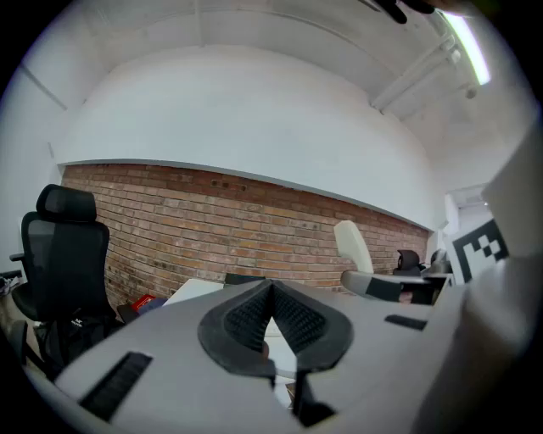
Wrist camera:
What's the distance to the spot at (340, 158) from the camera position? 83.1 cm
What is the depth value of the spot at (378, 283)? 10.5 cm
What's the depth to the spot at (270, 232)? 83.0 cm
